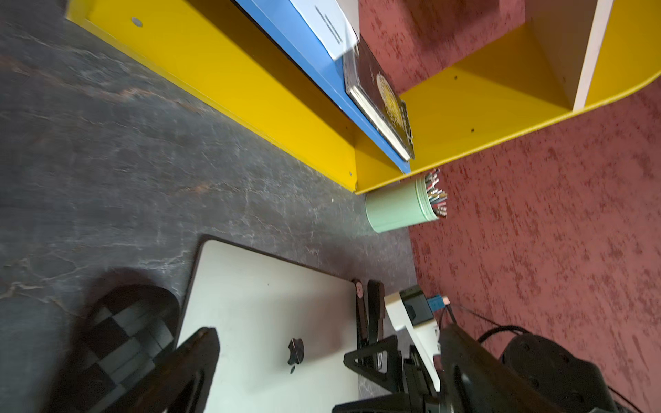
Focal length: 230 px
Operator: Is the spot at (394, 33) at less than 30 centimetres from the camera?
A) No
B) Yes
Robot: A)
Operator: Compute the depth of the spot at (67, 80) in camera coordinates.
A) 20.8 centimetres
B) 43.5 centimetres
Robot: A)
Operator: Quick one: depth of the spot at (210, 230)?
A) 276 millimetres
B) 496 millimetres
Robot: A)
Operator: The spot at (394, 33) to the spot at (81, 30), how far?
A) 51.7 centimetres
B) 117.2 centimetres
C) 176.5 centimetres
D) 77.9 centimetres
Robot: A)
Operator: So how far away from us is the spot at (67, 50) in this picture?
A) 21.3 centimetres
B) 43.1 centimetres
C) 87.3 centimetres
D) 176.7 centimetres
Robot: A)
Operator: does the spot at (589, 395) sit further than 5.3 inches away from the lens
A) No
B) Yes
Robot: B)
